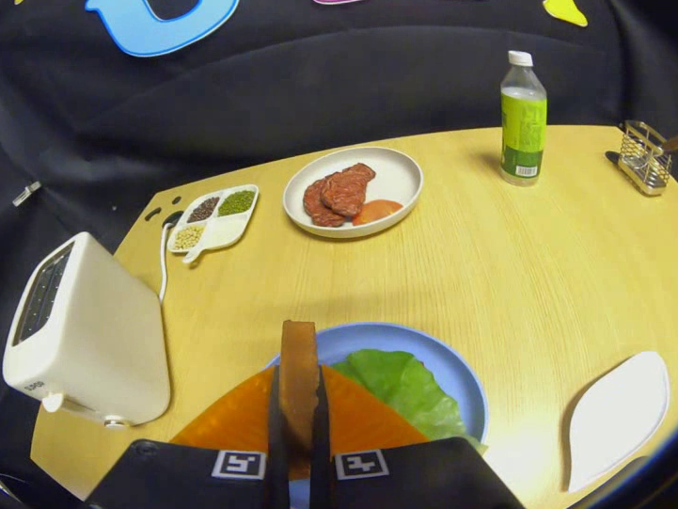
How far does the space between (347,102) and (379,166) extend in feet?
0.626

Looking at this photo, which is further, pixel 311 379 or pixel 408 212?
pixel 408 212

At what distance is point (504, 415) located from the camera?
0.198 meters

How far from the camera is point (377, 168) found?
47.8 centimetres

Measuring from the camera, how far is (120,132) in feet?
1.838

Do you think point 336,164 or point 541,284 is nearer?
point 541,284

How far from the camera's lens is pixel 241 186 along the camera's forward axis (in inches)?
20.87

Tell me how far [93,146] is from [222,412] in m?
0.874

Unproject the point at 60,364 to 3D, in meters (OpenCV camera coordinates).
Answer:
(-0.216, 0.104, 0.153)

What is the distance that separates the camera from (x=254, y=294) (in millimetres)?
364

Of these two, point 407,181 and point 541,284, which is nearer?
point 541,284

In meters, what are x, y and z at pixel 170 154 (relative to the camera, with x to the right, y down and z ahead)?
(-0.405, -0.282, 0.636)

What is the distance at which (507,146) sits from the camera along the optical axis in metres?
0.355

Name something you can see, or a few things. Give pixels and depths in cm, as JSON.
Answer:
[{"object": "white toaster", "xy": [88, 338], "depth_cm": 19.0}, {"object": "round white plate", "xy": [394, 178], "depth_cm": 45.2}, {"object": "table", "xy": [540, 277], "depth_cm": 28.0}, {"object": "small white dish", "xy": [234, 230], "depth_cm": 45.0}, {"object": "blue plate", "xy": [435, 353], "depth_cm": 23.3}, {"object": "bottle", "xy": [523, 121], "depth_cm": 30.2}]

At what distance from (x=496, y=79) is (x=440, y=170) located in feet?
0.983

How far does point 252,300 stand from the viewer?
35.7 cm

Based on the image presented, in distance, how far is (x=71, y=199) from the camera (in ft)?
2.214

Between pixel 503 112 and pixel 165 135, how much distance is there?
0.683 metres
